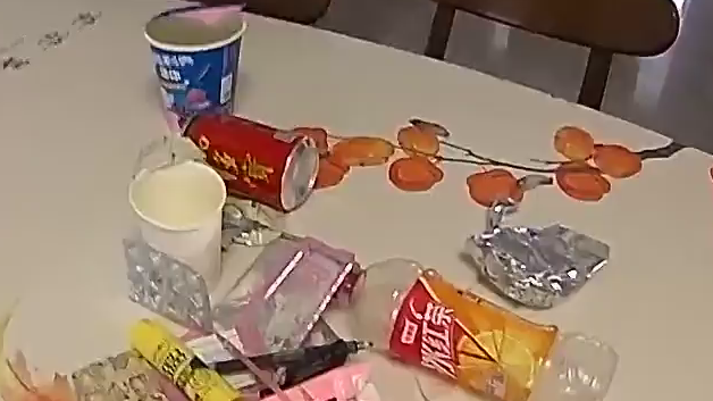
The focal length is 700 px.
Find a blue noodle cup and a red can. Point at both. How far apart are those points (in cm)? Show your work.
Blue noodle cup: at (195, 47), depth ≈ 60.1 cm
Red can: at (266, 164), depth ≈ 57.0 cm
Difference across the image ≈ 13.0 cm
Depth difference = 60.1 - 57.0 = 3.1 cm
Straight-line distance = sqrt(difference across the image^2 + depth difference^2) = sqrt(13.0^2 + 3.1^2) = 13.4 cm
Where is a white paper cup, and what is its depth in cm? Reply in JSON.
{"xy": [177, 200], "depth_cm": 51.3}
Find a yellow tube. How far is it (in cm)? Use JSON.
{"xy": [152, 339], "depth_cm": 47.2}
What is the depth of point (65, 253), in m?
0.57
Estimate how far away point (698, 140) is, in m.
2.16
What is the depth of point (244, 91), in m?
0.76
